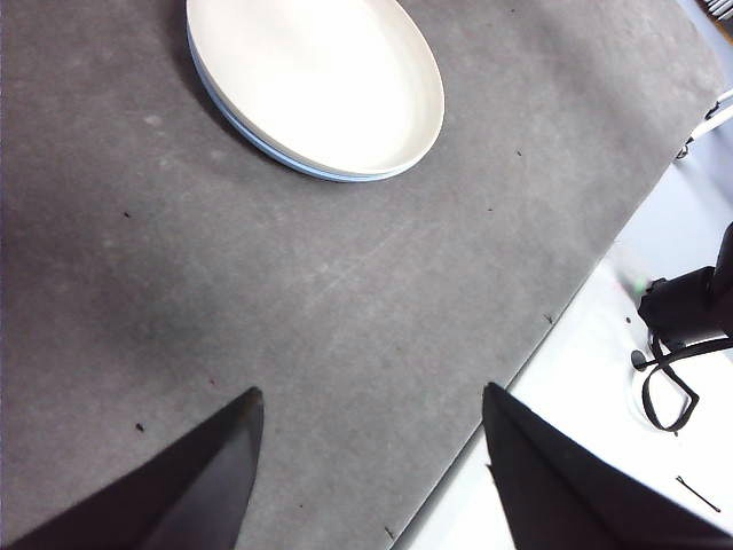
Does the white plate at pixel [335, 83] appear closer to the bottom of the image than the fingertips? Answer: no
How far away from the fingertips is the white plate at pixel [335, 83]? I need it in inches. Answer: about 13.5 inches
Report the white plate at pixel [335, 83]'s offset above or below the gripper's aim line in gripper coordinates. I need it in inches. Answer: 2.7 inches up
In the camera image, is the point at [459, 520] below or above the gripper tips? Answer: below
